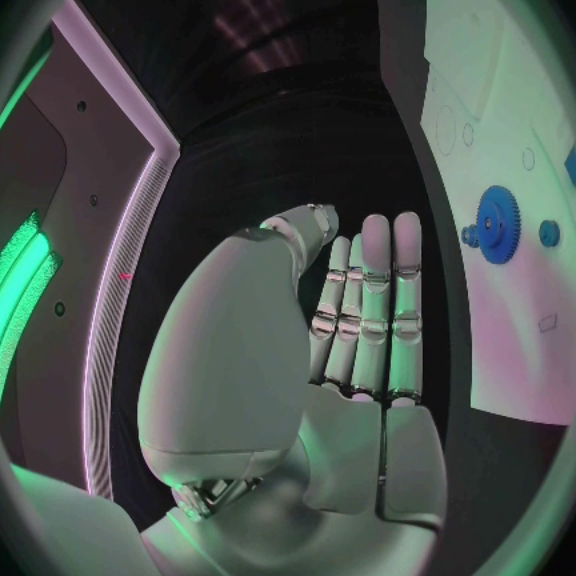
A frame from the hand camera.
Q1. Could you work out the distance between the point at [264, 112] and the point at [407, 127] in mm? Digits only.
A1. 983

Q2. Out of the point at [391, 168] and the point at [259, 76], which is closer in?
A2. point at [391, 168]

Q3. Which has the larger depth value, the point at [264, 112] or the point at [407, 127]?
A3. point at [264, 112]

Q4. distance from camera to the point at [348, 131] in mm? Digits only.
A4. 713

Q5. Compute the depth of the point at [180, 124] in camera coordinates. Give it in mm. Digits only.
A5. 1207

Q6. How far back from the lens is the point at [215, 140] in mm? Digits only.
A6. 1073

